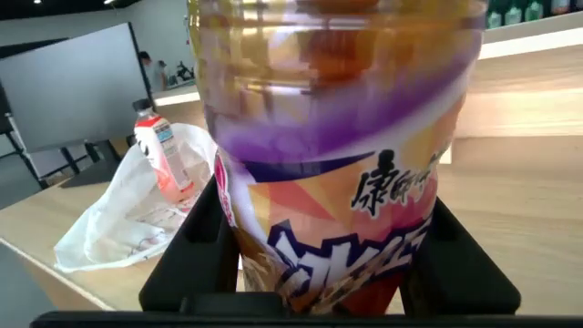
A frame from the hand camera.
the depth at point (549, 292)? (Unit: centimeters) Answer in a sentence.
The distance between the lens and point (549, 292) is 25 centimeters.

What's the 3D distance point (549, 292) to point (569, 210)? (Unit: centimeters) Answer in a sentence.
The real-world distance between point (549, 292) and point (569, 210) is approximately 12 centimeters.

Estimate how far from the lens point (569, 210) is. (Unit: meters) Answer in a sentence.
Seen from the camera, point (569, 210) lies at a depth of 0.32 meters.

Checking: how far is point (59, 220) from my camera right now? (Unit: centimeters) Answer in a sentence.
Relative to the camera, point (59, 220) sits at a depth of 73 centimeters.

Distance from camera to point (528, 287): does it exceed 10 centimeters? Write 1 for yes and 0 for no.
1

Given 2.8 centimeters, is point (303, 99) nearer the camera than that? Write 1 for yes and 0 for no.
0

